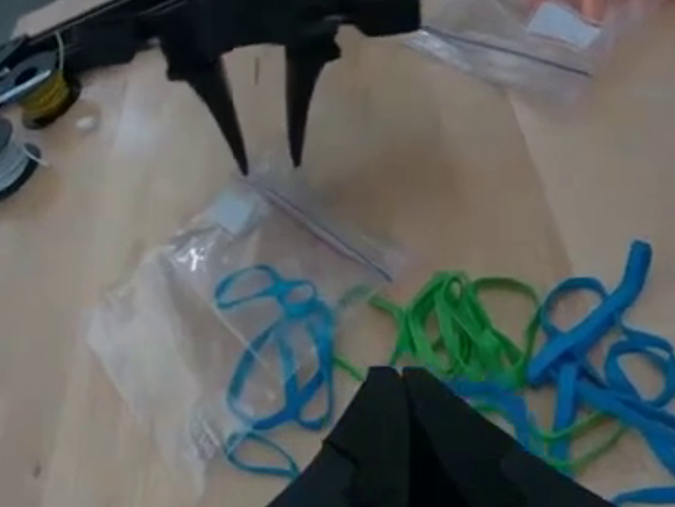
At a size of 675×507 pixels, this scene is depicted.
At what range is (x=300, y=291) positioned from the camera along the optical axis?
34.2cm

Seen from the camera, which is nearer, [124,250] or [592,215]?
[592,215]

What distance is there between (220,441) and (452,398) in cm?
24.0

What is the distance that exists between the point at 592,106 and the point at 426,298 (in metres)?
0.154

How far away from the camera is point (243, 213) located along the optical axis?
0.399 metres

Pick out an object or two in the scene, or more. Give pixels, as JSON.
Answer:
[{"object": "clear zip bag", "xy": [224, 324]}]

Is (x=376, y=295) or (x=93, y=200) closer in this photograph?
(x=376, y=295)

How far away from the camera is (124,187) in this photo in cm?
46.4

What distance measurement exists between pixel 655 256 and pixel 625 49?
15.2 centimetres

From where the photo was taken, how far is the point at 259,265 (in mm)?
366

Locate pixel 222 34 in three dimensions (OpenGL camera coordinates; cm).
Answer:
(-5.4, 10.4, -29.3)

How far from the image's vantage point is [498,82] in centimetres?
38.3

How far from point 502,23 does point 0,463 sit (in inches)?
16.71

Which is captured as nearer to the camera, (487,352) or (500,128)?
(487,352)

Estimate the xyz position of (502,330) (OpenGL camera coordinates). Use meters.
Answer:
(0.079, -0.037, -0.283)

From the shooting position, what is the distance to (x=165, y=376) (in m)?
0.342

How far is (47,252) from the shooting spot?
0.454 m

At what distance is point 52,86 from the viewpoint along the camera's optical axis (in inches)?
21.93
